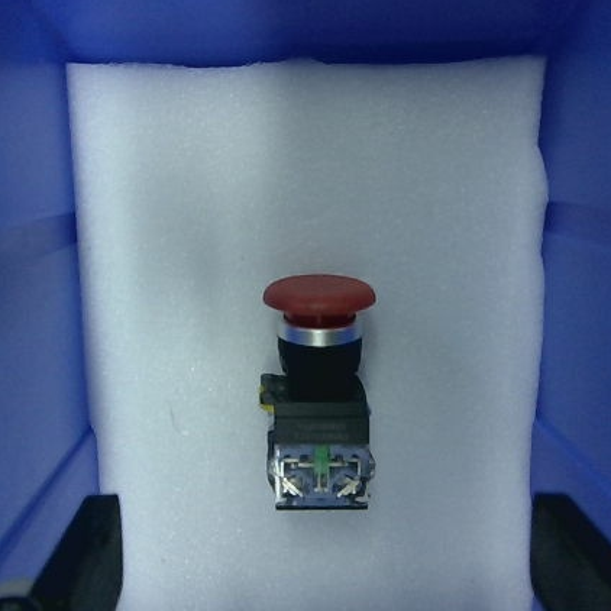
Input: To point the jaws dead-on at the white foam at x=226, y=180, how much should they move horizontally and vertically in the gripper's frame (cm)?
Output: 3.3 centimetres to the left / 7.9 centimetres up
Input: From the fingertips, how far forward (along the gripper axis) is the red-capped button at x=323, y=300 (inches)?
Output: about 2.3 inches
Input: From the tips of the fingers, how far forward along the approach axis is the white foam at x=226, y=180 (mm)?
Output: about 94 millimetres
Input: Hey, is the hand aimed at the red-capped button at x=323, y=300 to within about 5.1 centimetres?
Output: yes
